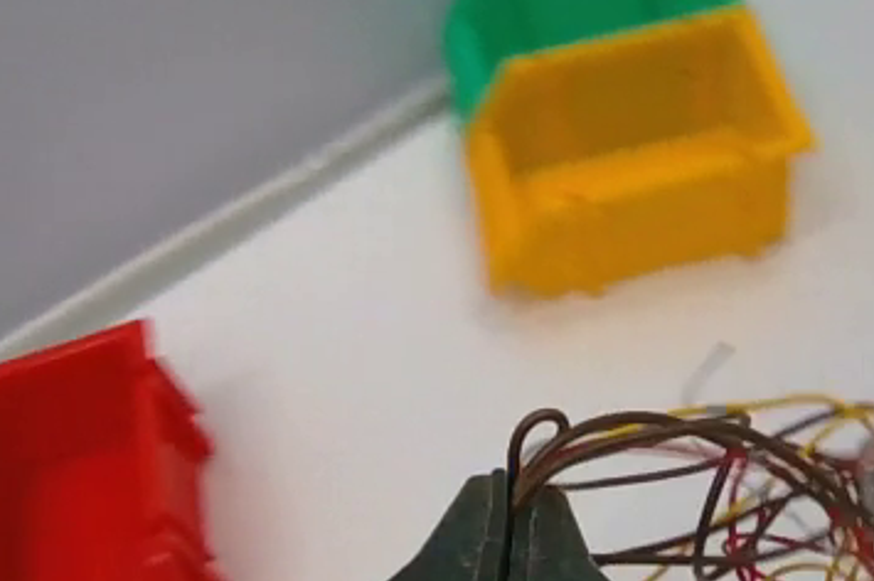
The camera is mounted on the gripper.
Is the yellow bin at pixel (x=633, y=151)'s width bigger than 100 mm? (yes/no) yes
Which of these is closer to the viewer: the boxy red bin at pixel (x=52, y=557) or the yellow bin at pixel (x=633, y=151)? boxy red bin
